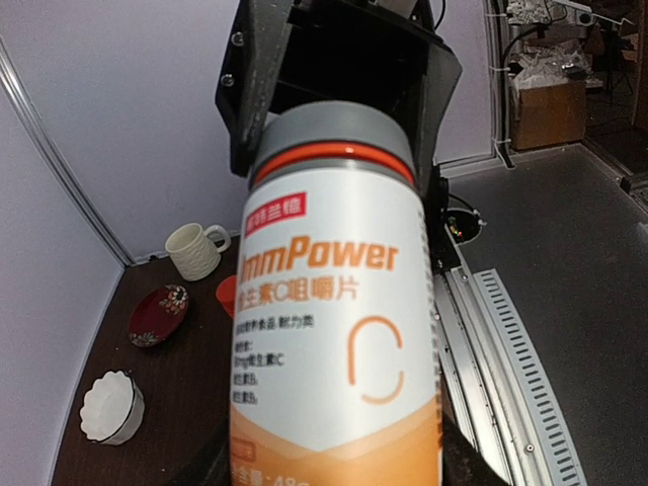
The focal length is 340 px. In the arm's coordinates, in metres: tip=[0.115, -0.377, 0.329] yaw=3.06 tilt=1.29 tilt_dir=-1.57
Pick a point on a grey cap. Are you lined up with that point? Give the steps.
Grey cap: pixel (322, 120)
Where the gripper would land if lowered straight down: (336, 430)
Error right in the picture ~ 0.016 m (measured parallel to the ground, though from here the point appears left of the landing spot)
Error up in the picture ~ 0.048 m
Picture right, in the arm's axes = (cos(yaw), sin(yaw)) = (cos(3.06), sin(3.06)) = (-0.997, 0.082)
Picture up, in the arm's axes = (-sin(yaw), cos(yaw)) = (-0.082, -0.997)
Move = error right * picture right + error up * picture up = 0.016 * (-0.997, 0.082) + 0.048 * (-0.082, -0.997) = (-0.020, -0.047) m
Target = tip + move = (0.115, -0.377) + (-0.020, -0.047) = (0.095, -0.424) m
Length of the move = sqrt((-0.020)**2 + (-0.047)**2) = 0.051 m
Lined up (within 0.02 m)? 0.051 >= 0.02, so no
